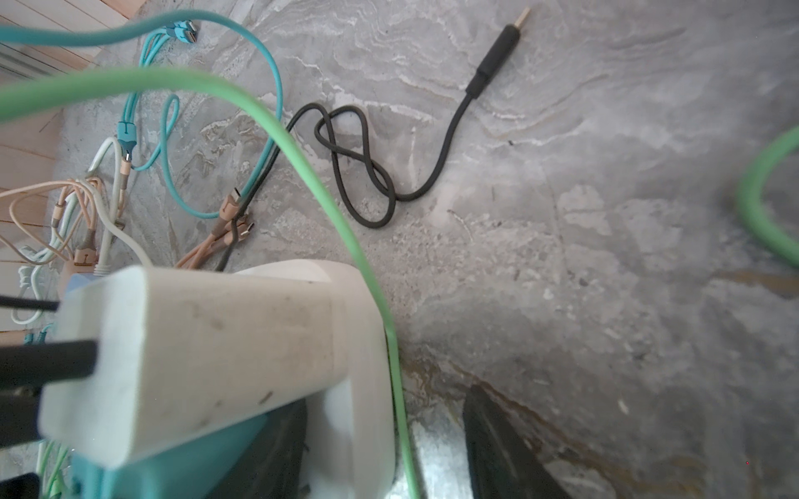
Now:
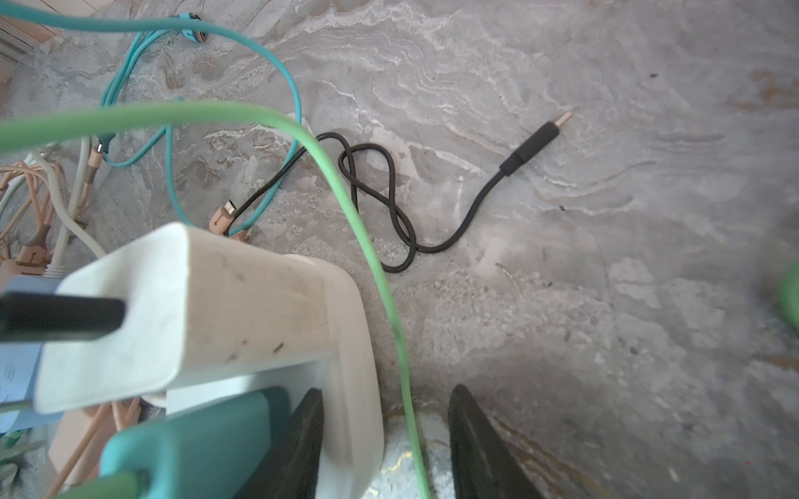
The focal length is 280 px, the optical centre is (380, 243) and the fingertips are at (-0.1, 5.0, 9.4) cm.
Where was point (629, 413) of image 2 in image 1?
[578, 347]
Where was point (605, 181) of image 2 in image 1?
[554, 106]
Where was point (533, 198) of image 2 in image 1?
[482, 138]
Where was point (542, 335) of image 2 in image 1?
[492, 277]
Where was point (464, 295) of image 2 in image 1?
[419, 245]
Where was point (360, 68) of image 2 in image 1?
[322, 37]
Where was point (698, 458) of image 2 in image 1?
[649, 387]
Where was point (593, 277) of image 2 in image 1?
[542, 211]
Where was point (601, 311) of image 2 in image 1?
[550, 245]
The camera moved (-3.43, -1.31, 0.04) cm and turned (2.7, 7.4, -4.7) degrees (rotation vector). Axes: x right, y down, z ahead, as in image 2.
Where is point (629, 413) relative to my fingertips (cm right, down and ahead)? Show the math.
Same point in image 1: (578, 347)
Lens distortion: small
With the camera's turn undone = (578, 347) rotated by (-2.7, -7.4, 4.7) degrees = (522, 367)
Parallax in x = 522 − 629 = -107 px
Pixels from centre = 522 − 380 = 142 px
Depth = (focal length × move right − pixels from centre × move ahead) ÷ parallax = (280 × (-3.43) − 142 × 0.04) ÷ (-107) = (-960.4 − 5.68) ÷ (-107) = -966.08 ÷ (-107) = 9.0 cm
Right of the camera ≈ 8.1 cm
Down from the camera ≈ 5.1 cm
Offset = (right, down, depth) − fingertips = (8.1, 5.1, 9.0) − (-0.1, 5.0, 9.4) = (8.2, 0.1, -0.4) cm
Between the fingers? no
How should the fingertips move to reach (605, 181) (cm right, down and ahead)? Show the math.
Same point in image 1: (554, 106)
Lens distortion: small
With the camera's turn undone = (554, 106) rotated by (-2.7, -7.4, 4.7) degrees = (514, 143)
Parallax in x = 514 − 605 = -91 px
Pixels from centre = 514 − 380 = 134 px
Depth = (focal length × move right − pixels from centre × move ahead) ÷ parallax = (280 × (-3.43) − 134 × 0.04) ÷ (-91) = (-960.4 − 5.36) ÷ (-91) = -965.76 ÷ (-91) = 10.6 cm
Right of the camera ≈ 8.6 cm
Down from the camera ≈ -2.2 cm
Offset = (right, down, depth) − fingertips = (8.6, -2.2, 10.6) − (-0.1, 5.0, 9.4) = (8.7, -7.2, 1.2) cm
Between the fingers? no
